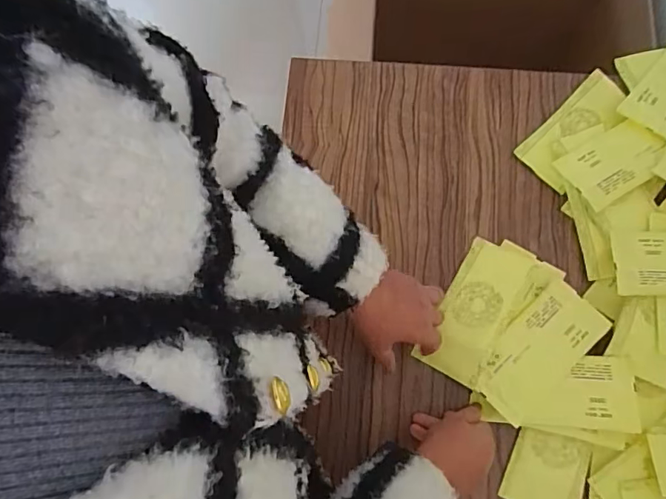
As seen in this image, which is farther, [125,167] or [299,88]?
[299,88]

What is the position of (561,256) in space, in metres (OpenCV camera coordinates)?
(0.298, 0.010, 0.620)

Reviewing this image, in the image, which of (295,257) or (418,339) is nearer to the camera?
(295,257)

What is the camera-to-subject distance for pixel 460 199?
649 mm

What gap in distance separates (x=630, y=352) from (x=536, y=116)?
33.8 cm

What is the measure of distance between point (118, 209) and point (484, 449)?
44.1 centimetres

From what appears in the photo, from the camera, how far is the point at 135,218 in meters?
0.197

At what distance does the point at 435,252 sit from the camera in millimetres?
629

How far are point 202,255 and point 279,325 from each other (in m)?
0.094

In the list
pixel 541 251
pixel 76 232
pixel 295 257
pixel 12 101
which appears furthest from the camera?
pixel 541 251

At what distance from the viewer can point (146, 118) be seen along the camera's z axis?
0.678ft

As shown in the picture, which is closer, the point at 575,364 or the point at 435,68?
the point at 575,364

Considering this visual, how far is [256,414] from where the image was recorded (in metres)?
0.245

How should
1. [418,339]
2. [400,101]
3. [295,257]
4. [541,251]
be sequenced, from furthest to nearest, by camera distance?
[400,101] > [541,251] > [418,339] > [295,257]

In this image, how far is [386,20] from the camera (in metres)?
1.274

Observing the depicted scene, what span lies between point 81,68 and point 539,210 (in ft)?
1.939

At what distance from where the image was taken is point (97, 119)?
0.600 feet

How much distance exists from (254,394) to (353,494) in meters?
0.215

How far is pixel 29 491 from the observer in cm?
16.4

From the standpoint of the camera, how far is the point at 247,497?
0.237 metres

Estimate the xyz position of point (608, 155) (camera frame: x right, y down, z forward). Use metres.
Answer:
(0.361, -0.123, 0.624)

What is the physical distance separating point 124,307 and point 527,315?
1.654 feet

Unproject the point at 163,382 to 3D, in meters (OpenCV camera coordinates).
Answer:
(-0.068, 0.054, 0.198)
